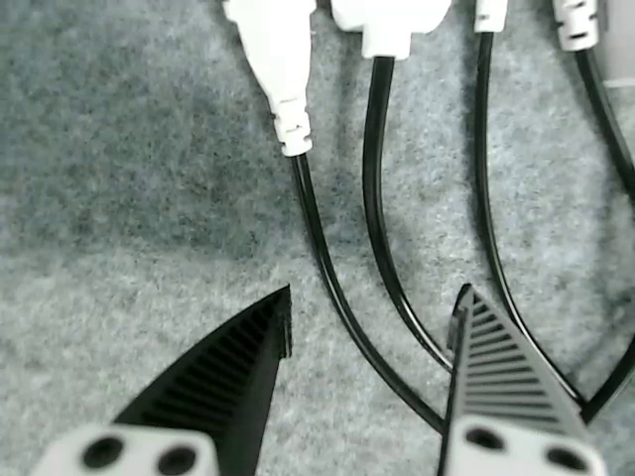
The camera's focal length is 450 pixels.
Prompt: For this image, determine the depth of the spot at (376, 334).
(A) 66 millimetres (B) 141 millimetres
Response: (B) 141 millimetres

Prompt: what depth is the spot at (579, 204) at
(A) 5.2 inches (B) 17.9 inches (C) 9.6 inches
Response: (A) 5.2 inches

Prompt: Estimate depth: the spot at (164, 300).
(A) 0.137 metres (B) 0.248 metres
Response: (A) 0.137 metres

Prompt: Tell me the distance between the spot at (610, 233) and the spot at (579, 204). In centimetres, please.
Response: 1.4 centimetres.

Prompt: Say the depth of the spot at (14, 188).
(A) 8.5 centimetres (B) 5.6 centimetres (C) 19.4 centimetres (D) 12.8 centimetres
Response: (D) 12.8 centimetres

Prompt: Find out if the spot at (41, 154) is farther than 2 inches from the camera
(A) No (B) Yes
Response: (B) Yes

